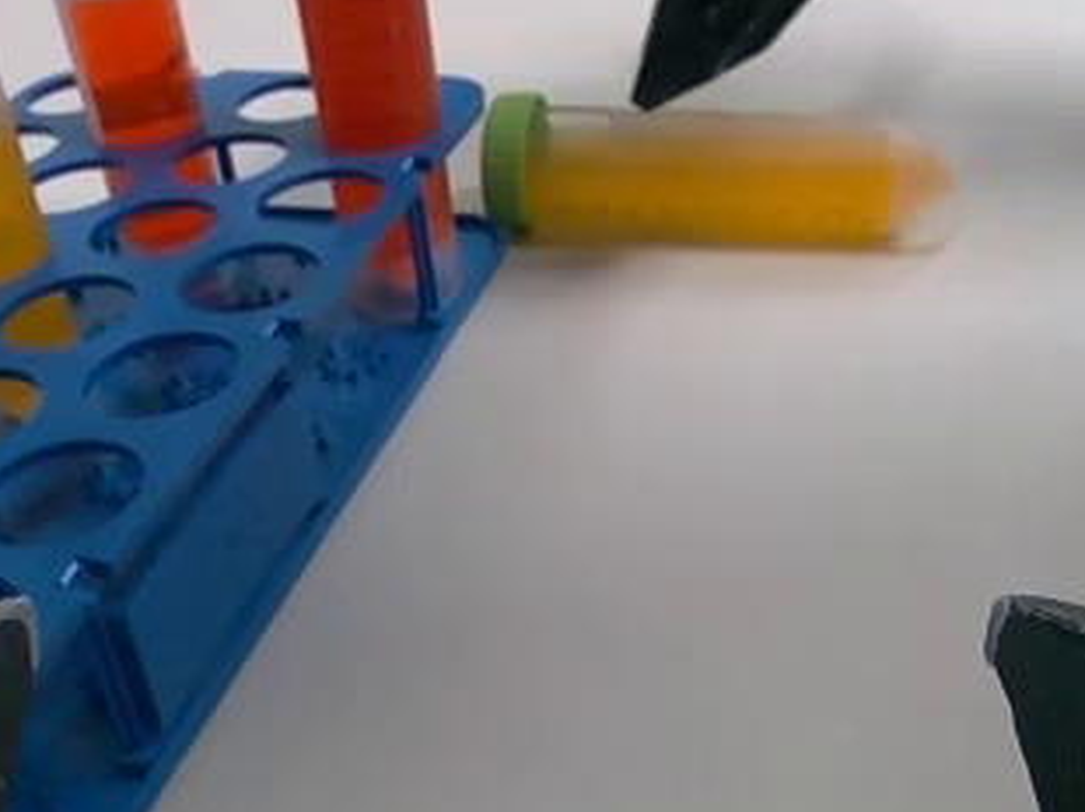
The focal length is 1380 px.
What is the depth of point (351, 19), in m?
0.301
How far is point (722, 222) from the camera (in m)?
0.344
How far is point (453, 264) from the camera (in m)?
0.333
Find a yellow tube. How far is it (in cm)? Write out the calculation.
Position in the image: (575, 173)
Opposite edges: (486, 166), (932, 205)
Size in pixels = √((932 − 486)² + (205 − 166)²) = 448 px
True size ≈ 11.1 cm
Distance = focal length × true size ÷ size in pixels = 1380 × 11.1 ÷ 448 = 34.2 cm
